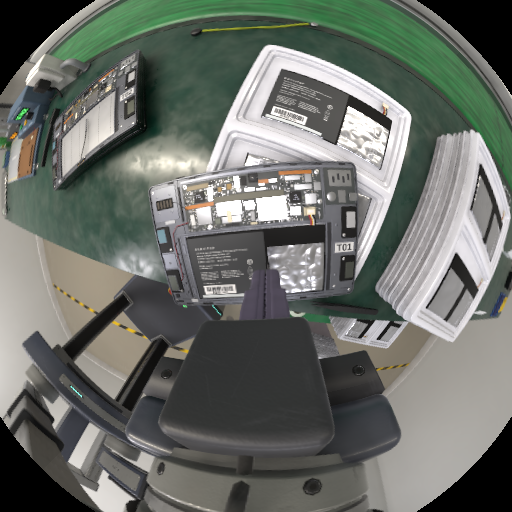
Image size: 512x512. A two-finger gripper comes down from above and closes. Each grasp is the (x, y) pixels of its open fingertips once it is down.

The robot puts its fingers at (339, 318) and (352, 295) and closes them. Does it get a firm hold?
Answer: Yes

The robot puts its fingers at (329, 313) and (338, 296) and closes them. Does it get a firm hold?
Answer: Yes

